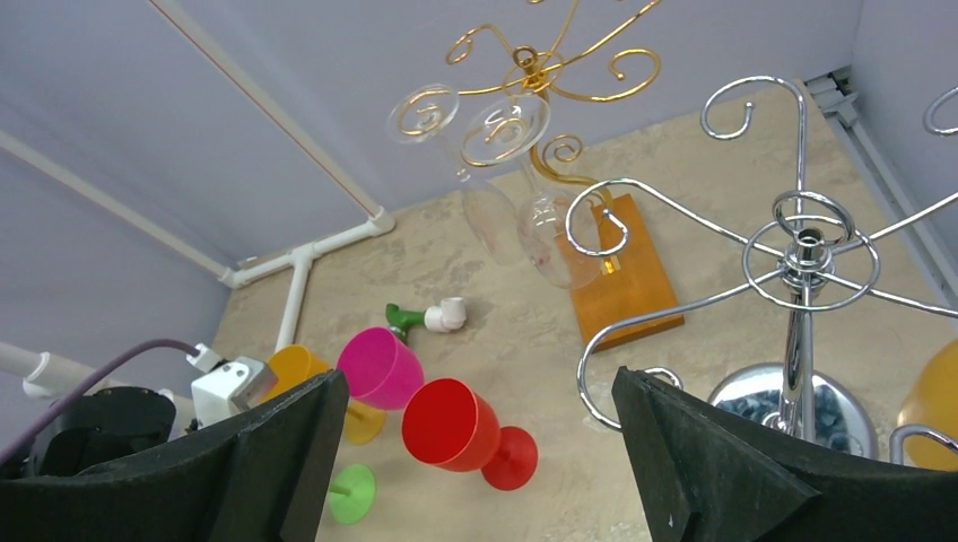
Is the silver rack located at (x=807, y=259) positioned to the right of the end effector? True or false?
True
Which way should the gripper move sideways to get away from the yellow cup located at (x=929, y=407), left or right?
Left
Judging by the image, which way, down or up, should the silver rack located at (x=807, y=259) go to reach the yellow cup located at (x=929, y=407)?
Down
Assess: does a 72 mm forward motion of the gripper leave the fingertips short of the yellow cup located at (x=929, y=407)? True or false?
False
